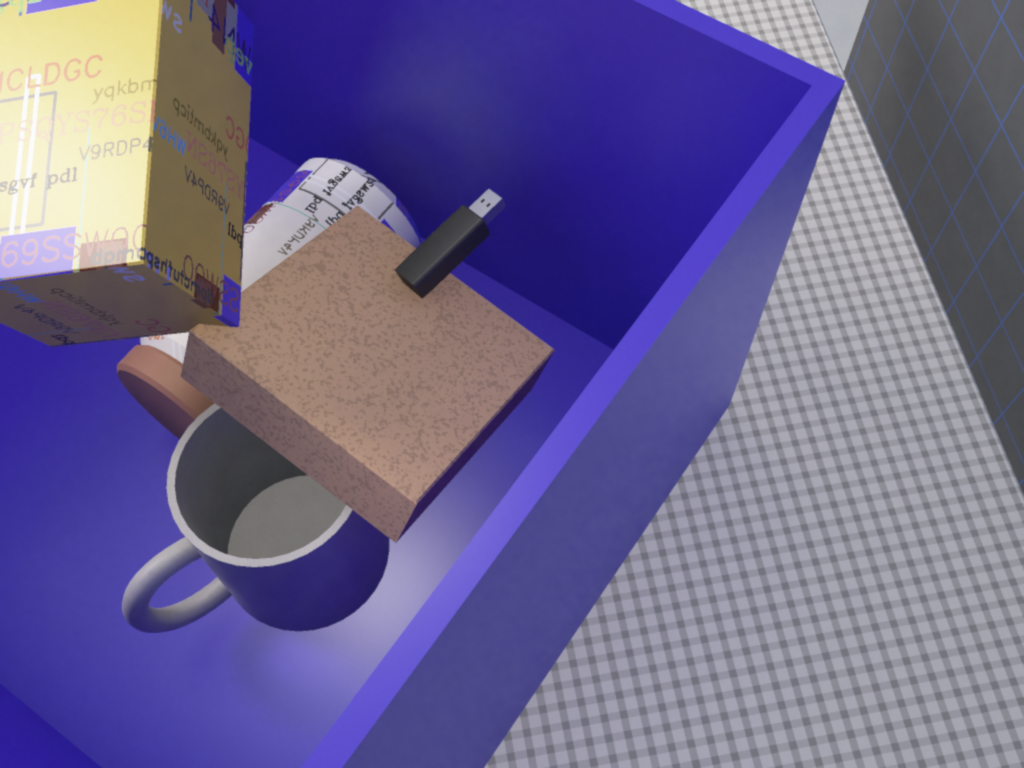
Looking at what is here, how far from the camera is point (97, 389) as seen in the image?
53.8 cm

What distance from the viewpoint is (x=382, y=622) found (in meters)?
0.483

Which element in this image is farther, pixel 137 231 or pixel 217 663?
pixel 217 663

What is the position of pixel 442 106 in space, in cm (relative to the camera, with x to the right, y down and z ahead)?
(-2.9, -11.7, 47.0)

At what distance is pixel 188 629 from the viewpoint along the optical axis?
1.584ft

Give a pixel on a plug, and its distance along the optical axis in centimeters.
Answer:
[449, 244], 43.3 centimeters

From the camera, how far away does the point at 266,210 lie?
1.653 ft

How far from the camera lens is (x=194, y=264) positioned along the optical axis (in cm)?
37.4

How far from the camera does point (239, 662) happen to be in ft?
1.561

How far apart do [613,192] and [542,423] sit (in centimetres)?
12.9

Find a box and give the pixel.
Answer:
[366, 371]

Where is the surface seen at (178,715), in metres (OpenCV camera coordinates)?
(-0.140, 0.139, 0.466)

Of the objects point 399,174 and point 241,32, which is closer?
point 241,32

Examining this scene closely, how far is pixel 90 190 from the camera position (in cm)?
35.5

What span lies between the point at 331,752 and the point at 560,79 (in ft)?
0.847

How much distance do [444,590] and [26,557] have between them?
310 mm

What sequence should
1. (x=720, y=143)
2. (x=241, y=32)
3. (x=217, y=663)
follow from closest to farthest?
(x=720, y=143) → (x=241, y=32) → (x=217, y=663)

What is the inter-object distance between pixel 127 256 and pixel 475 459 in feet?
0.706

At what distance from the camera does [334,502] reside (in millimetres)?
505
